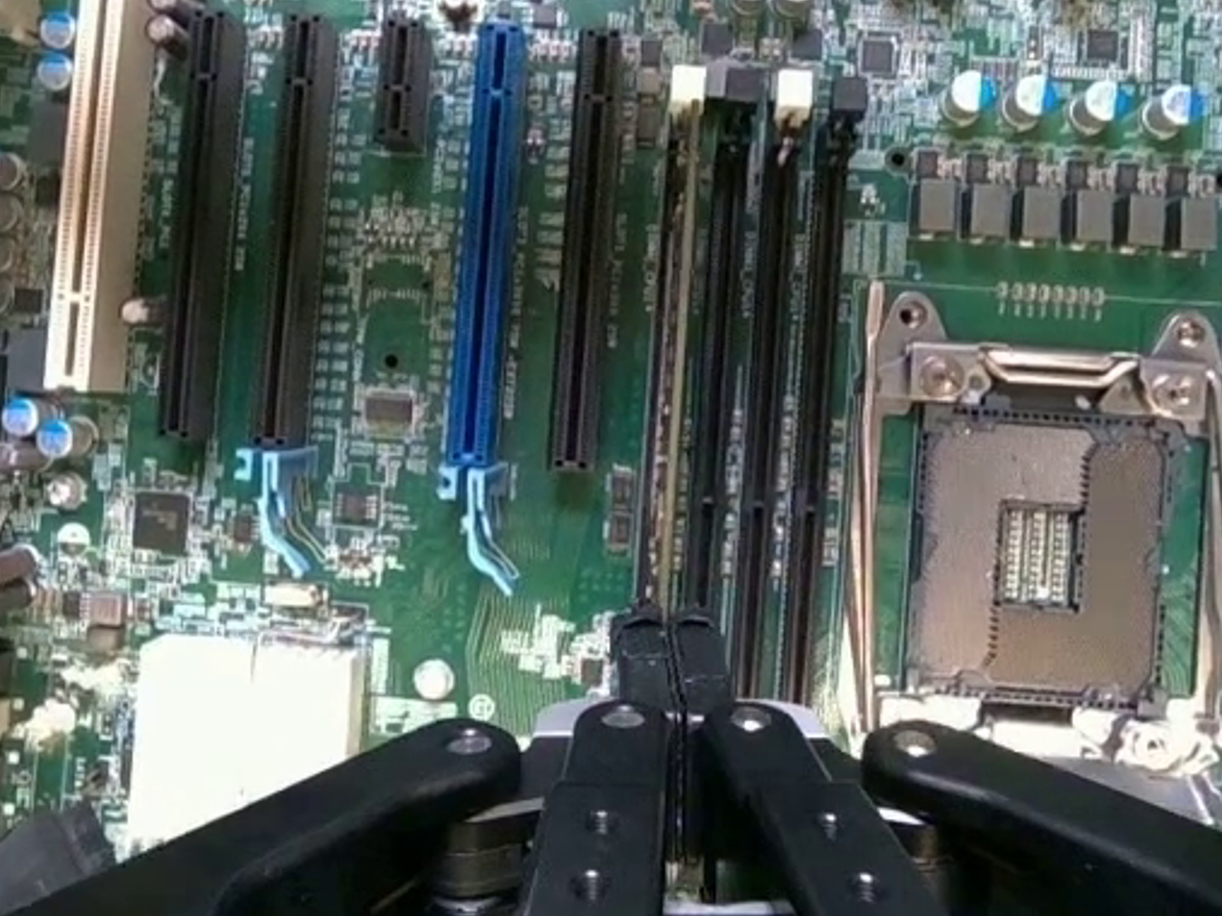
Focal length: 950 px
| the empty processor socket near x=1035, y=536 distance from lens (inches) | 7.5 |
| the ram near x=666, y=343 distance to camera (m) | 0.195 |
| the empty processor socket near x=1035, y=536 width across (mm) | 47 |
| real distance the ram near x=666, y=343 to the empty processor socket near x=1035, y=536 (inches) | 3.3 |
